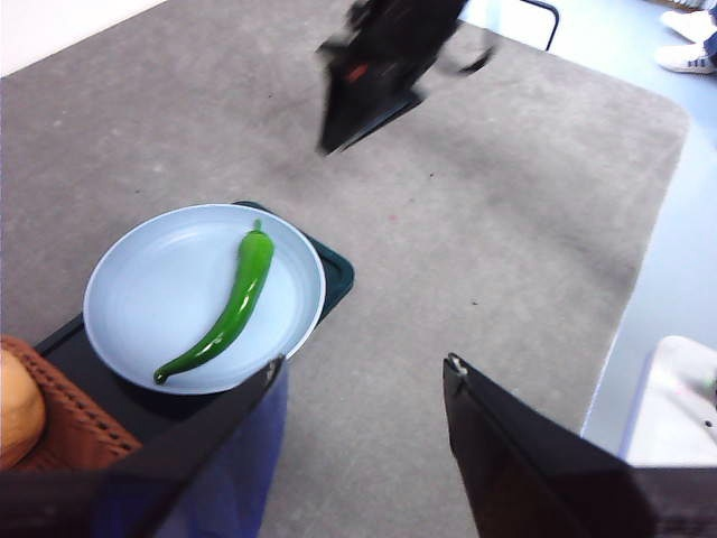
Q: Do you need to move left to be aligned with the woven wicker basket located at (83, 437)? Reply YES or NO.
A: YES
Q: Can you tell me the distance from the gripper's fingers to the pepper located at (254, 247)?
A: about 37.1 cm
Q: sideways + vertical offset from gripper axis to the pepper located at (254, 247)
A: left: 10.7 cm, then down: 7.8 cm
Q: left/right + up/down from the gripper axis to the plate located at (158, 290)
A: left: 19.2 cm, then down: 11.1 cm
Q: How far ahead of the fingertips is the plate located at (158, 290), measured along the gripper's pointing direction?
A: about 31.9 cm
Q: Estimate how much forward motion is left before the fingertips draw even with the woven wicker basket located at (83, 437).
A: about 16.7 cm
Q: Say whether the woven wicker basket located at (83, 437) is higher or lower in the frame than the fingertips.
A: lower
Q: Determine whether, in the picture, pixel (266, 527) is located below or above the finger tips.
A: below
